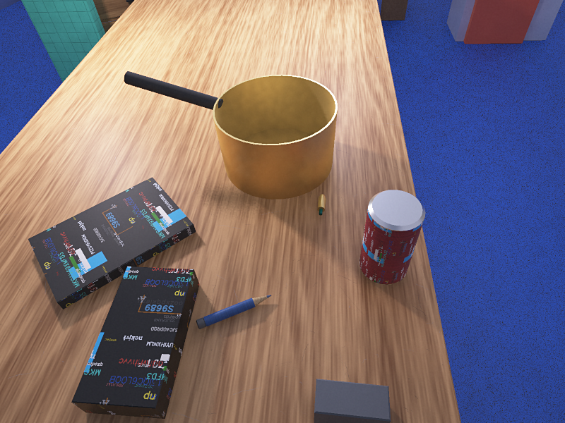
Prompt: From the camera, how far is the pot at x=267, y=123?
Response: 76.9 centimeters.

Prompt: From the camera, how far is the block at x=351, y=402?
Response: 39.7 centimeters.

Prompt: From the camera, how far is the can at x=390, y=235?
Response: 45.8 centimeters.

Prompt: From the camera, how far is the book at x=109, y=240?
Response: 59.0 centimeters.

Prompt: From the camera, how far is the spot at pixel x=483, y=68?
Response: 229.1 centimeters.

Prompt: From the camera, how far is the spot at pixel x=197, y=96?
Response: 66.0 centimeters.

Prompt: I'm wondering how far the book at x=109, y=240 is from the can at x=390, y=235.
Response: 40.6 centimeters.

